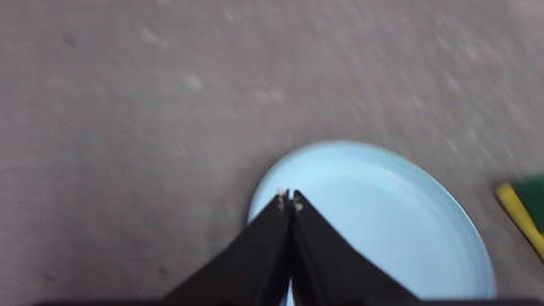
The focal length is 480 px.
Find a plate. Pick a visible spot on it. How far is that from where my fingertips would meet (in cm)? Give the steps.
Where the fingertips would meet: at (292, 225), depth ~ 12.3 cm
Plate: at (382, 201), depth ~ 44.3 cm
Ahead = object depth - fingertip depth = 44.3 - 12.3 = 32.0 cm
Right of the fingertips ~ 8.4 cm
Down from the fingertips ~ 5.5 cm
Total distance = sqrt(ahead**2 + right**2 + down**2) = sqrt(32.0**2 + 8.4**2 + 5.5**2) = 33.5 cm
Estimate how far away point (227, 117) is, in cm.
47.0
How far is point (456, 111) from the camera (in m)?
0.574
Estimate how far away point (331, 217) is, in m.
0.417
